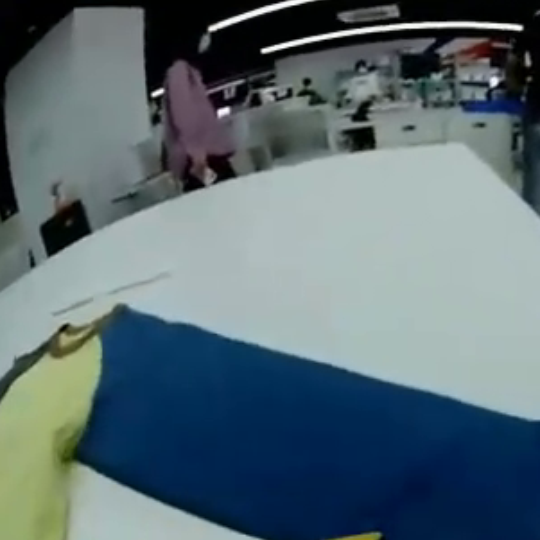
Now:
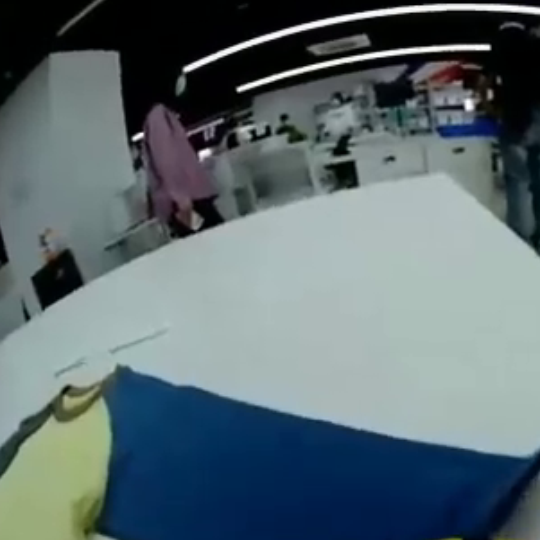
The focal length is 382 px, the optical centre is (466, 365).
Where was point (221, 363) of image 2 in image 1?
[223, 305]
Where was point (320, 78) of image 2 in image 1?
[346, 45]
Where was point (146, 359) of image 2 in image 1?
[145, 299]
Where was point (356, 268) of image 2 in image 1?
[366, 223]
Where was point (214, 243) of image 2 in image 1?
[226, 195]
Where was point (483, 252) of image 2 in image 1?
[495, 217]
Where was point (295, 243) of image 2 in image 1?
[307, 197]
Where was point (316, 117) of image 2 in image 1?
[339, 83]
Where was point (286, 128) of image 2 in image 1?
[307, 92]
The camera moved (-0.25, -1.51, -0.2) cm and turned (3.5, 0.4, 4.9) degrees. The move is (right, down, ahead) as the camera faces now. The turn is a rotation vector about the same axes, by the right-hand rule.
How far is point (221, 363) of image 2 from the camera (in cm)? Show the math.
Same point in image 1: (223, 305)
Lens distortion: too large to triangulate
Depth by eye ~ 29.5 cm
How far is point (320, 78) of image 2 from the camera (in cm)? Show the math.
Same point in image 1: (346, 45)
Lens distortion: too large to triangulate
Depth by eye ~ 384.6 cm
